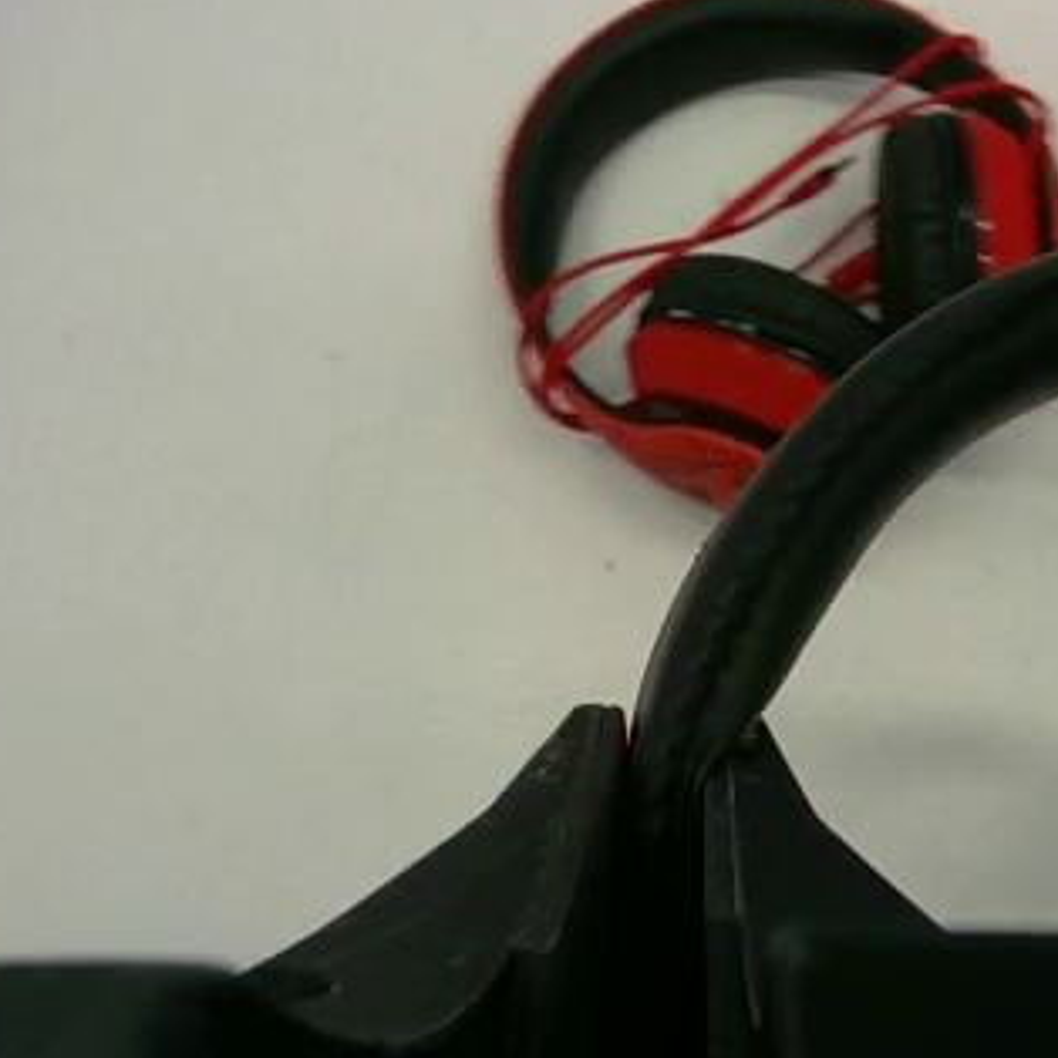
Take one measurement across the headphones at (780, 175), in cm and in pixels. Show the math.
Real size: about 16.6 cm
Edge pixels: (522, 376), (959, 37)
Size in the image = sqrt((959 - 522)^2 + (376 - 37)^2) = 553 px
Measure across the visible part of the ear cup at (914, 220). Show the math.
Real size: about 2.6 cm
Edge pixels: (877, 220), (975, 220)
Size in the image = 975 - 877 = 98 px
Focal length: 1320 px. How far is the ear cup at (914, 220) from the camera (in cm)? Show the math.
Depth = focal length * real size / size in the image = 1320 * 2.6 / 98 = 35.0 cm
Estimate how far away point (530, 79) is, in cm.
46.5
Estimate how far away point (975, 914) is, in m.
0.383
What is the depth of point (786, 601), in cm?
12.0
